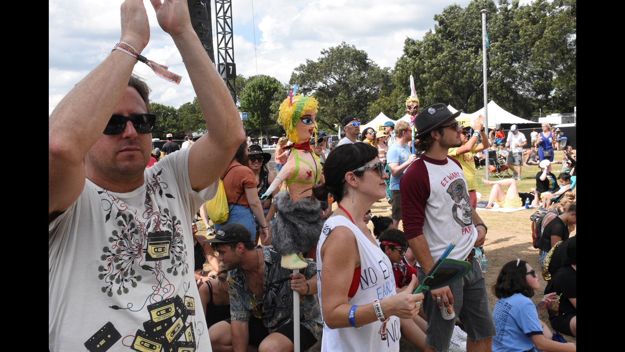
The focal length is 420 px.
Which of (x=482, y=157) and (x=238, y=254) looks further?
(x=482, y=157)

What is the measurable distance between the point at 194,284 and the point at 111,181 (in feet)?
1.46

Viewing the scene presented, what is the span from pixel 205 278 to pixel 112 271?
3.43 meters

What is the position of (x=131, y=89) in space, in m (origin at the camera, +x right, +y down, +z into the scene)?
(-0.62, -0.29, 1.42)

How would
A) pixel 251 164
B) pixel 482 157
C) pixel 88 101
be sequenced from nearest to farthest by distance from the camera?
pixel 88 101
pixel 251 164
pixel 482 157

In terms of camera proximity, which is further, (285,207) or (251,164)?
(251,164)

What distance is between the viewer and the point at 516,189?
36.4 feet

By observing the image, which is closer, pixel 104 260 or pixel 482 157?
pixel 104 260

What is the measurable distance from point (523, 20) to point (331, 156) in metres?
38.9

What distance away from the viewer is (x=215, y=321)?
13.8 ft

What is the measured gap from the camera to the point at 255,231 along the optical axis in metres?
5.27

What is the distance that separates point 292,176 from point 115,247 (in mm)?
3165

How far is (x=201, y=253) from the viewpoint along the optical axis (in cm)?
569

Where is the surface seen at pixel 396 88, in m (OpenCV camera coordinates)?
(9.80, -10.18, 48.59)

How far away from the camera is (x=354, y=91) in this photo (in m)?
57.4

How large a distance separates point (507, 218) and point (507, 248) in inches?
92.6

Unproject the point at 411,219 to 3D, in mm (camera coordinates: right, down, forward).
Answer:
(674, 298, 2846)

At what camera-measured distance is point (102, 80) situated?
1081 mm

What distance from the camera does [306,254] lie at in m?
3.41

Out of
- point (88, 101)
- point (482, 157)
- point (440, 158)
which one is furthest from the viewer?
point (482, 157)

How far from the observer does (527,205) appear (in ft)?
33.4

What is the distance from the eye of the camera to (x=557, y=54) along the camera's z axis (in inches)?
1068

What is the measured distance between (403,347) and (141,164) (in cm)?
354
